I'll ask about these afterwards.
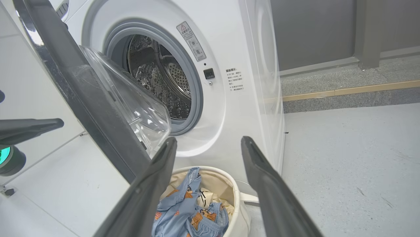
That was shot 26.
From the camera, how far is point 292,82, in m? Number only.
1.049
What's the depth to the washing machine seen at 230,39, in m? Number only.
0.297
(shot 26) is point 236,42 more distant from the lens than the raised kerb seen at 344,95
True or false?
False.
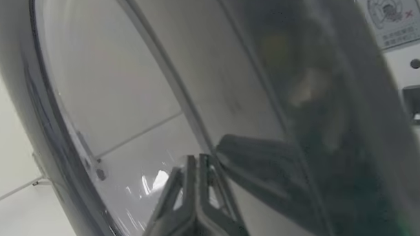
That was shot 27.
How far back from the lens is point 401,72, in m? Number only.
0.175
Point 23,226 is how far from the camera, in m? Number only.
1.524
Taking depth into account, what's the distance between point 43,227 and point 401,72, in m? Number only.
1.595
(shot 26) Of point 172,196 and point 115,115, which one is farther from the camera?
point 172,196
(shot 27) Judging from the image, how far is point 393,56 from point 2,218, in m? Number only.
2.008
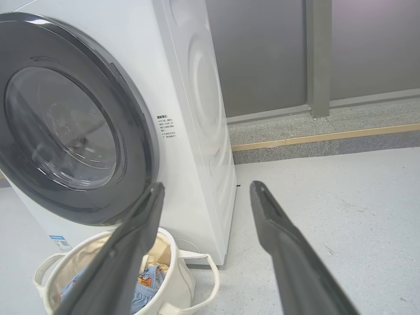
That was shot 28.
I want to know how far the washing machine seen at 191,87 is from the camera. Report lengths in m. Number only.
0.488
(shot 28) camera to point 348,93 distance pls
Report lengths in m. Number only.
1.265
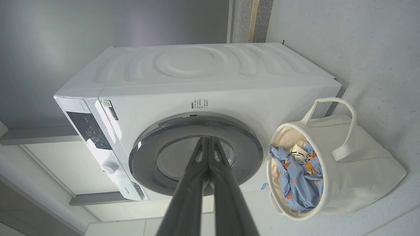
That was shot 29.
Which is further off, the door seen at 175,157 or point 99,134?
door seen at 175,157
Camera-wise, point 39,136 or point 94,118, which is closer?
point 94,118
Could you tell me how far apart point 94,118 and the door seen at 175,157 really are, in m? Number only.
0.300
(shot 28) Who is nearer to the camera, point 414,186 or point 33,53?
point 33,53
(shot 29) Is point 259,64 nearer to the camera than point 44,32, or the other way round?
point 259,64
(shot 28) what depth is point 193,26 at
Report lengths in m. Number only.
0.538
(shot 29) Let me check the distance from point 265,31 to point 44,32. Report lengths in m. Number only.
1.443
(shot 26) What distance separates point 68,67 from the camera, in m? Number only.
0.176
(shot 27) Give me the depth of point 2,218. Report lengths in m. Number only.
1.709
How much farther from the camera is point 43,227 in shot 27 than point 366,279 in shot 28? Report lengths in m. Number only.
0.911
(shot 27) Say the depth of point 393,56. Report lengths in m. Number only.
0.175
